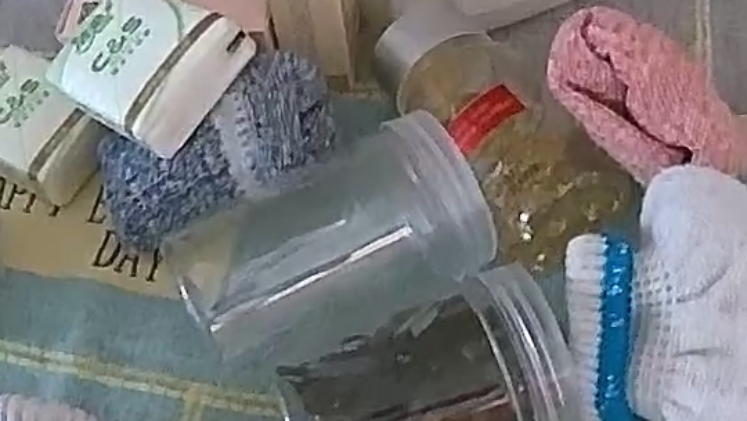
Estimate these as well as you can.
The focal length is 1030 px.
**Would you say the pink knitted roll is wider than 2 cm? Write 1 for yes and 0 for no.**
1

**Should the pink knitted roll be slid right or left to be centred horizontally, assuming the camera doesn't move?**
Left.

